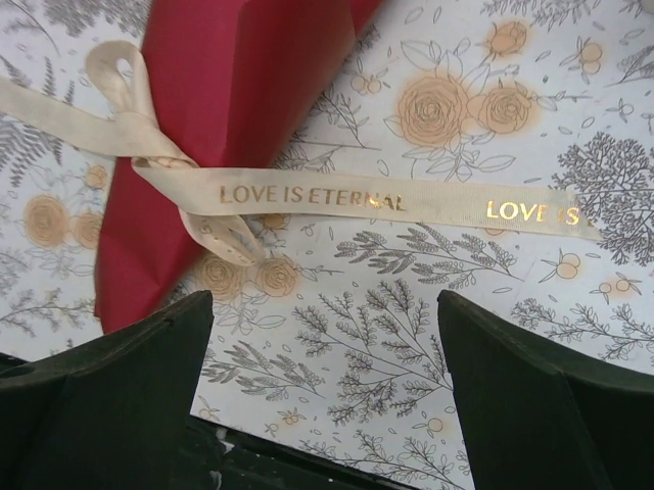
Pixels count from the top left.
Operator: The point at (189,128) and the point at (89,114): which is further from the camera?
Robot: It's the point at (89,114).
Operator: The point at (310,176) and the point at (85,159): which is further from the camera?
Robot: It's the point at (85,159).
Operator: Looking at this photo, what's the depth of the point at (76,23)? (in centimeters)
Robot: Depth: 28.3 cm.
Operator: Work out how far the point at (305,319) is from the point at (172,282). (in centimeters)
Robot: They're about 8.7 cm apart.
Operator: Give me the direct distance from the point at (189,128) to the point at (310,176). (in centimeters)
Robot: I get 7.2 cm.
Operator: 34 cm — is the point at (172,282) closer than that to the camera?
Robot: Yes
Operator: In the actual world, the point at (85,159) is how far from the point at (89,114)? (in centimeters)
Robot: Around 3.2 cm.
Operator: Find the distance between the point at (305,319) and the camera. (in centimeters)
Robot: I'd estimate 26.4 cm.
